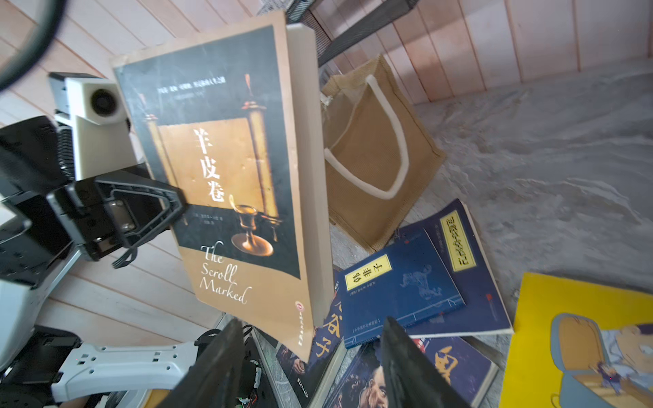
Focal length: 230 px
Input: The canvas bag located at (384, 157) and the yellow cartoon book located at (581, 346), which one is more close to the robot fingers?
Output: the yellow cartoon book
Input: how much to nudge the hand left or right for the navy book located at (400, 284)
Report lengths in inches.
Output: 5.4 in right
Input: how far is the navy book located at (400, 284) in front of gripper along the direction its pointing
Report lengths in inches.
Output: 8.4 in
